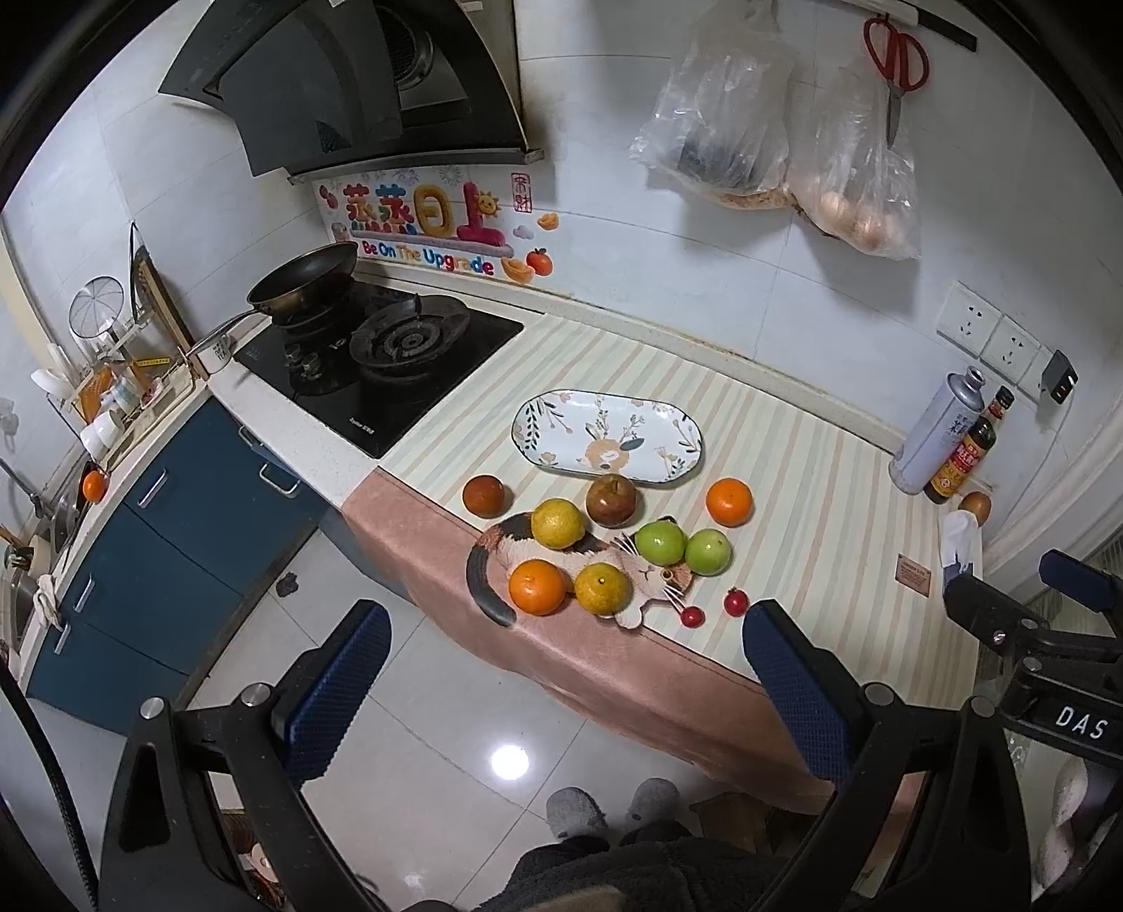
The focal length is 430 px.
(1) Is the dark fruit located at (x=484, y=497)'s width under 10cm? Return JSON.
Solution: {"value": true}
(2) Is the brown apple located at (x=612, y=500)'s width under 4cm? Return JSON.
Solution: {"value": false}
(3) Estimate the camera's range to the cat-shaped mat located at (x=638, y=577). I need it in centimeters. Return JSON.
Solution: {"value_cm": 51.6}
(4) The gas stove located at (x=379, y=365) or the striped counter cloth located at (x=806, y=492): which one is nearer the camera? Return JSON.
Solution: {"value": "striped counter cloth"}
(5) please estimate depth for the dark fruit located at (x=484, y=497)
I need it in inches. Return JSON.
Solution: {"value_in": 21.2}
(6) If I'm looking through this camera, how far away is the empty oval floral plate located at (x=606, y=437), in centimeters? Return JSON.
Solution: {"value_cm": 64.2}
